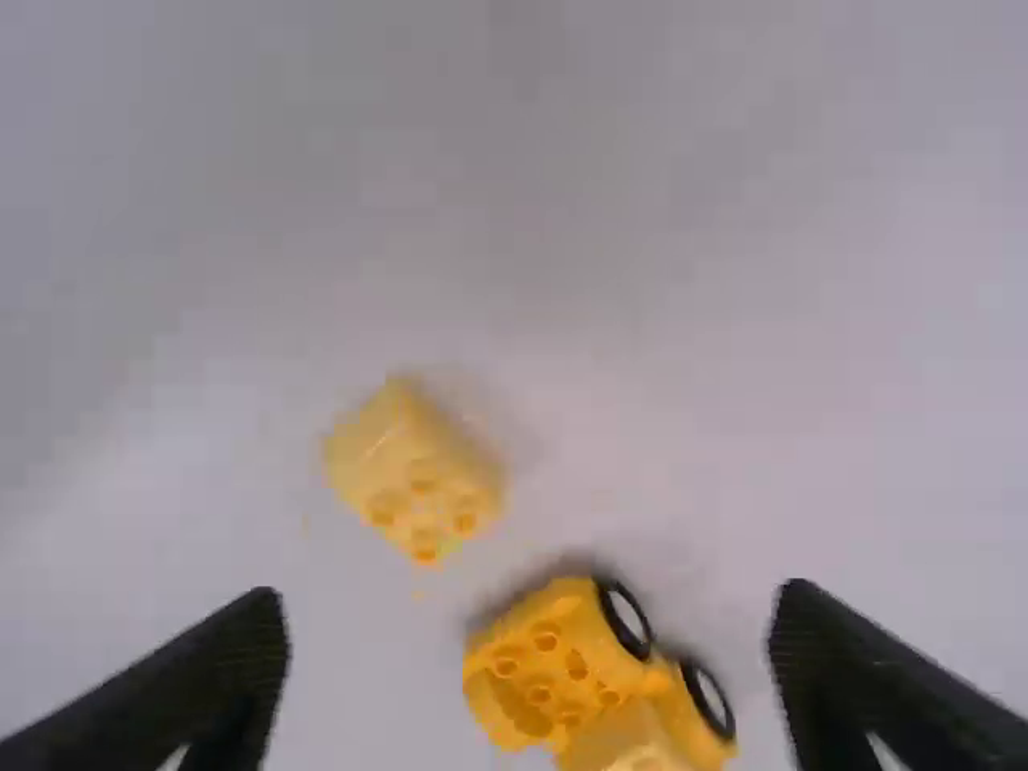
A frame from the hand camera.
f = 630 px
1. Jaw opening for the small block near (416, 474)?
Around 0.049 m.
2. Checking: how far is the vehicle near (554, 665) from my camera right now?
Around 0.189 m.
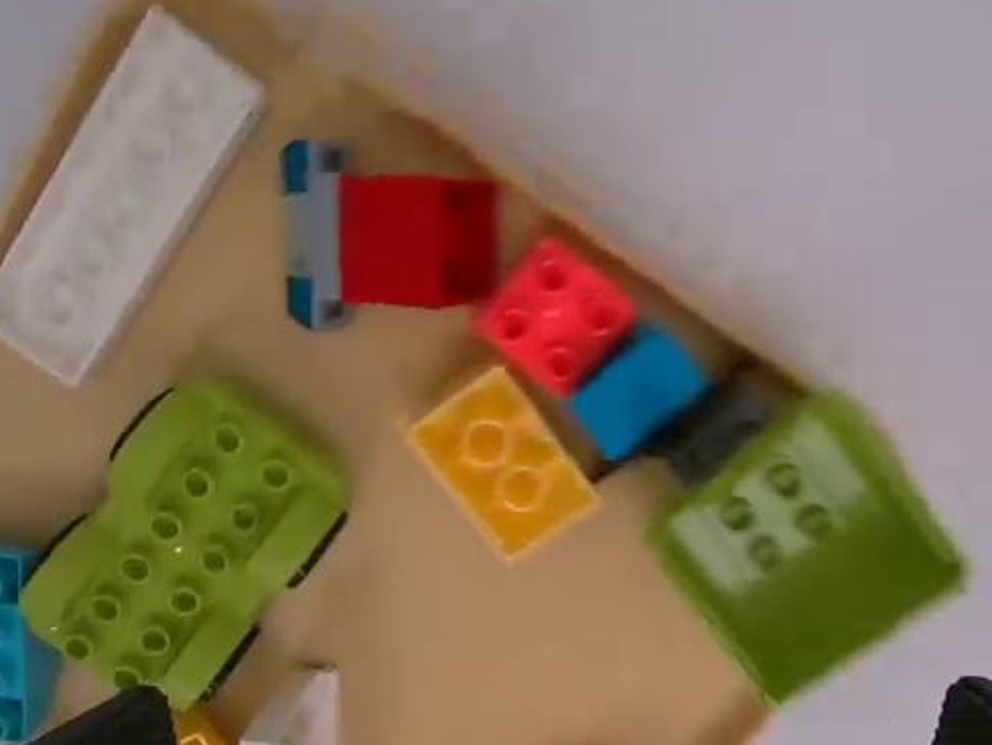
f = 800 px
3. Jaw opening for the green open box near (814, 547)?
Around 0.065 m.
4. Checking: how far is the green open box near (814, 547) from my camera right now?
Around 0.217 m.
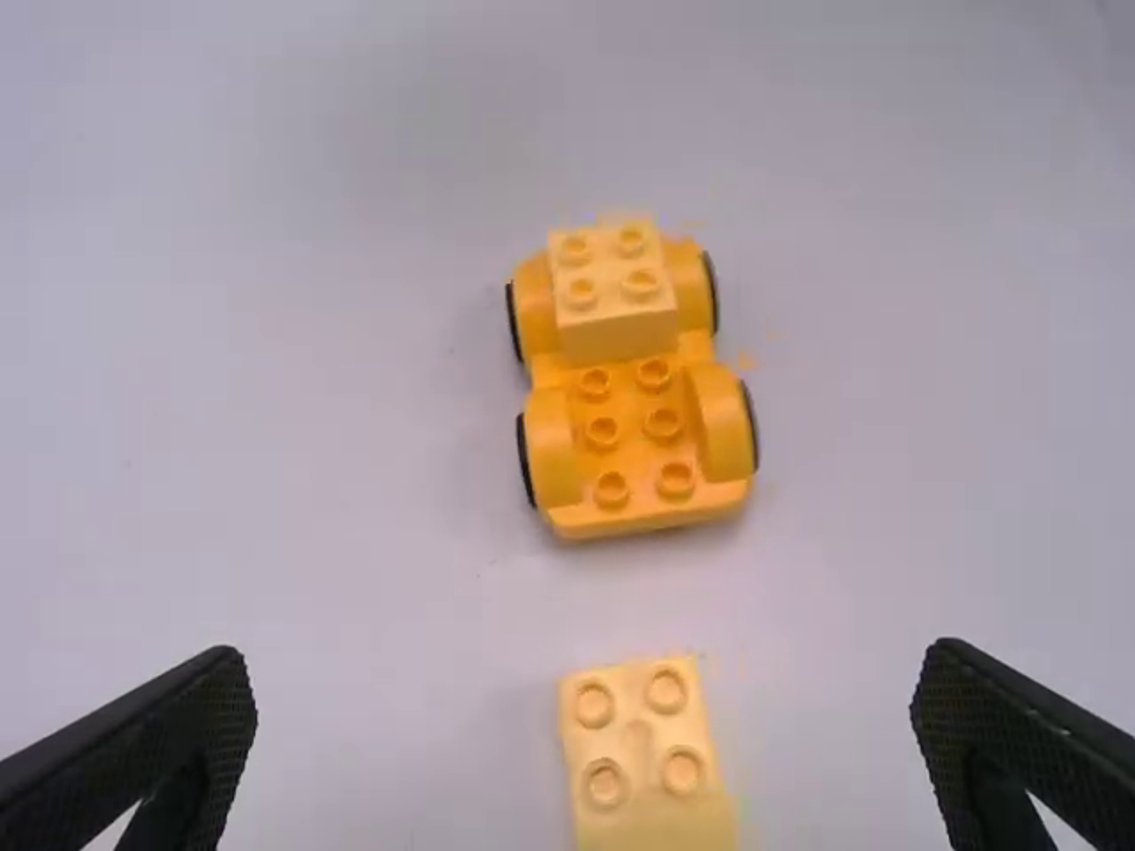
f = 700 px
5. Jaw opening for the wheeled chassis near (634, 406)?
Around 0.051 m.
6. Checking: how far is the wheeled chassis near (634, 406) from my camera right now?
Around 0.182 m.
